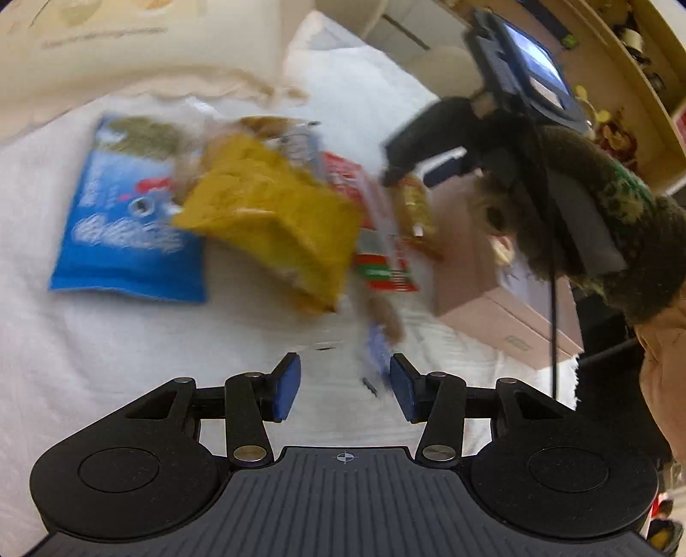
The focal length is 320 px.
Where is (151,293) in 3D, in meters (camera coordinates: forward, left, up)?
(0.144, 0.098, -0.004)

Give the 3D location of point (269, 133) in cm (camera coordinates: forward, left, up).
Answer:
(20.7, 5.2, 10.8)

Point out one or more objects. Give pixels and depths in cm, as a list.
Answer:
- blue bag [124, 227]: 14.1 cm
- gold packet [414, 206]: 28.9 cm
- pink box [493, 309]: 25.1 cm
- yellow bag [275, 219]: 14.9 cm
- small blurred packet [380, 347]: 22.4 cm

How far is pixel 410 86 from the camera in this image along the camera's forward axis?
1.675ft

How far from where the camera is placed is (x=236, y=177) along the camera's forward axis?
5.92 inches

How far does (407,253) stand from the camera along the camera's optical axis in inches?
11.05

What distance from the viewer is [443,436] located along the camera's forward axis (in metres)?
0.066

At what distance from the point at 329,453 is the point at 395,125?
419mm

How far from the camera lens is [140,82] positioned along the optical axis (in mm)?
195

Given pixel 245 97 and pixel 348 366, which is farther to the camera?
pixel 245 97

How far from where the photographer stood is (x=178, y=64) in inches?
8.16

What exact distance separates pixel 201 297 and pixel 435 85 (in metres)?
1.012

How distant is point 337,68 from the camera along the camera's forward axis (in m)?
0.384

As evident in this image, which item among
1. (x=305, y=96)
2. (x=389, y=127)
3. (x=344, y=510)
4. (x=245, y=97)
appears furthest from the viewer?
(x=389, y=127)

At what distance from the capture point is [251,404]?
0.080 metres

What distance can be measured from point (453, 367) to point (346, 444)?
4.89 inches

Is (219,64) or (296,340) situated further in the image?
(219,64)
